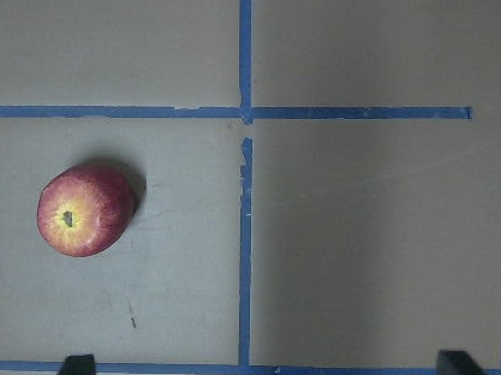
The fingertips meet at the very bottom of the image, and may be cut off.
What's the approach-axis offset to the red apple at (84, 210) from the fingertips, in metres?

0.274 metres

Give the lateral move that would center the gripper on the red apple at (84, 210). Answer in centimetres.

left by 12.0 centimetres

